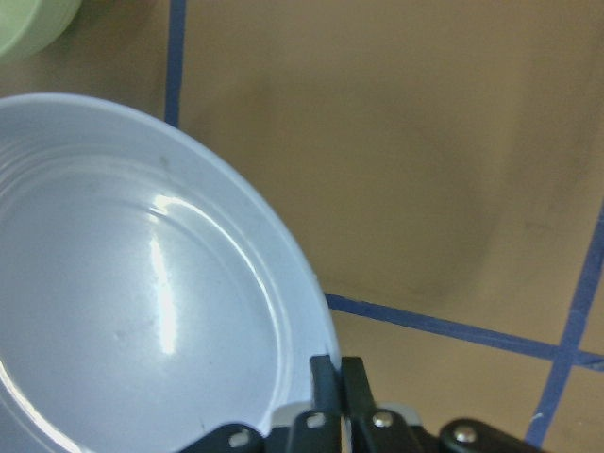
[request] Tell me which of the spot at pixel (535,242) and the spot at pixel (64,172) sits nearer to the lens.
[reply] spot at pixel (64,172)
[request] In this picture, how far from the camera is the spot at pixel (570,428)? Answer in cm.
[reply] 25.1
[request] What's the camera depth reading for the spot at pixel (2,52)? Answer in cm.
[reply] 21.6
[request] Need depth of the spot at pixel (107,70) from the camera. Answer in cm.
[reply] 26.7
